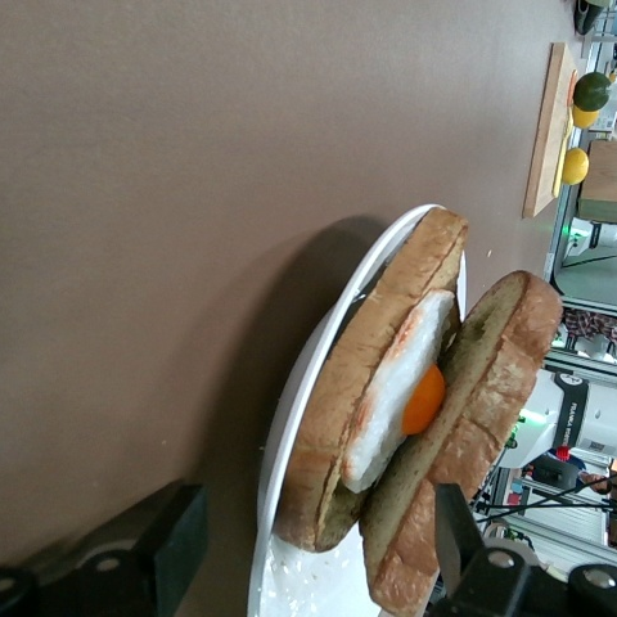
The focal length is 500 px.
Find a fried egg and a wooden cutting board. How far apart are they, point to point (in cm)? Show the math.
Fried egg: pixel (402, 397), depth ≈ 19.4 cm
Wooden cutting board: pixel (550, 129), depth ≈ 73.2 cm
Gap in the image plane ≈ 41.2 cm
Depth gap = 73.2 - 19.4 = 53.8 cm
Straight-line distance = √(gap in the image plane² + depth gap²) = √(41.2² + 53.8²) = 67.8 cm
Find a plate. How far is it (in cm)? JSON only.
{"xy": [293, 581], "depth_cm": 20.6}
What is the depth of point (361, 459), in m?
0.186
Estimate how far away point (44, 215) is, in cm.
9.5
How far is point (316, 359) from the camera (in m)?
0.153
